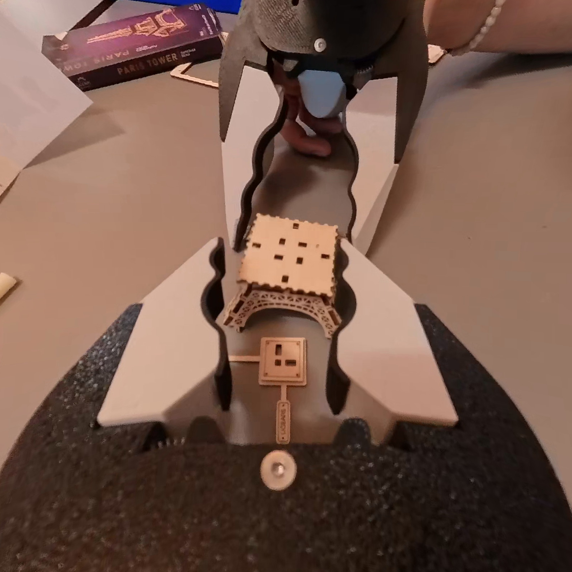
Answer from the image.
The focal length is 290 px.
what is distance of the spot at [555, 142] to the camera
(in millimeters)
about 219 millimeters

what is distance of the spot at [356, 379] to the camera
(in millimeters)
about 71 millimeters

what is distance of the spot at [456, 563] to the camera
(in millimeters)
about 43 millimeters

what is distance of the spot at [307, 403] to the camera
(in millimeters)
about 152 millimeters

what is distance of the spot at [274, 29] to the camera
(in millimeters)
about 136 millimeters

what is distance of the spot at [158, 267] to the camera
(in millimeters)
about 189 millimeters

